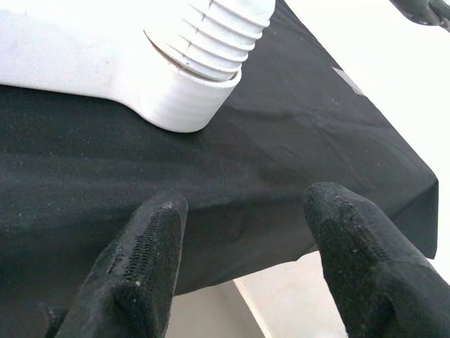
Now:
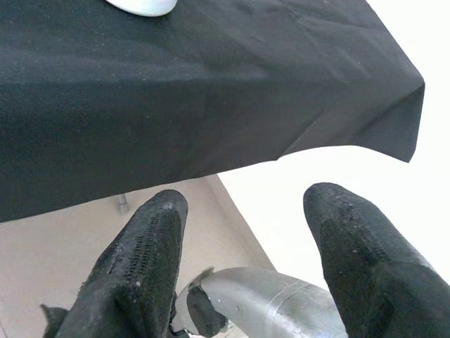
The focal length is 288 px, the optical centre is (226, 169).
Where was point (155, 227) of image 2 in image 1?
on the gripper
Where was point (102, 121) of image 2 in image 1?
hidden
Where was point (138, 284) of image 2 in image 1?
on the gripper
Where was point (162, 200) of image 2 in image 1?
on the gripper
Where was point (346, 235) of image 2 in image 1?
on the gripper
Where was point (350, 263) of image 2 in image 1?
on the gripper
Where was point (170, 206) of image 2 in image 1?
on the gripper
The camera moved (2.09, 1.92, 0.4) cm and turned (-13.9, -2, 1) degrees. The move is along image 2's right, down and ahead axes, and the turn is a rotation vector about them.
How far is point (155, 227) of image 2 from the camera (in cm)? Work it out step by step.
Same point in image 1: it moves with the camera, so can't triangulate
Depth by eye ~ 7.5 cm
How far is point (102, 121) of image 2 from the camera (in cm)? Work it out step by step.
Same point in image 1: hidden, so can't triangulate
Depth by eye ~ 15.4 cm
